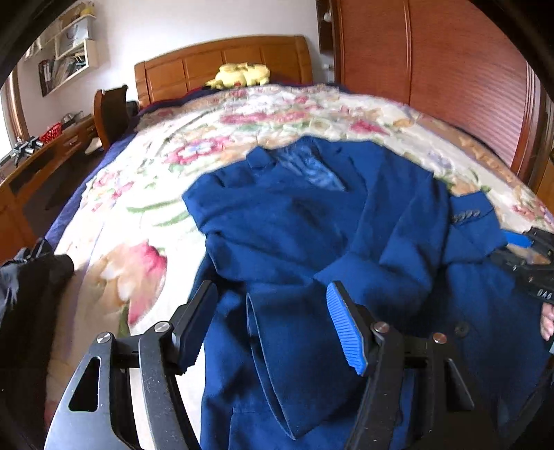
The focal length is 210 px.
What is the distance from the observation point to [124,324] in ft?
0.615

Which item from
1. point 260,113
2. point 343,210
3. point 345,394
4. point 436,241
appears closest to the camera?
point 345,394

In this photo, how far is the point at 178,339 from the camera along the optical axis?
0.214ft

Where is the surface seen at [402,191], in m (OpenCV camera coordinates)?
(0.220, -0.071, 0.307)

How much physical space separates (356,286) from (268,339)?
0.078 m

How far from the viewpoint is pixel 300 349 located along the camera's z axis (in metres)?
0.123

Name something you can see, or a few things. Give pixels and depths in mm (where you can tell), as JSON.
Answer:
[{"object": "dark blue jacket", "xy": [312, 225], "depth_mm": 240}, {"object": "sleeve cuff", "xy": [294, 346], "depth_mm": 125}, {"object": "floral bedspread", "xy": [145, 194], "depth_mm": 385}, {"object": "black garment", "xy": [28, 277]}]

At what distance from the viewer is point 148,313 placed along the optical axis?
200 millimetres

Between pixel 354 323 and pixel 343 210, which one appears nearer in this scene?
pixel 354 323

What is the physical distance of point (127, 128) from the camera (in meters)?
0.976

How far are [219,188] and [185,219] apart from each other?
0.232ft

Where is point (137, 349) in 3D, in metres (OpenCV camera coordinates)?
(-0.051, 0.044, 0.061)

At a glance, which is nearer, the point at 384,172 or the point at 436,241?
the point at 436,241

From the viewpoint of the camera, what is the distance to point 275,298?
0.149 meters

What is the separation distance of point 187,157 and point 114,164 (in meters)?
0.363

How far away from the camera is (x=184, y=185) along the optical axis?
389 mm

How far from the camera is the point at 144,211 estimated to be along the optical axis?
1.114 ft

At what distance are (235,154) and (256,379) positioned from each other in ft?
1.478
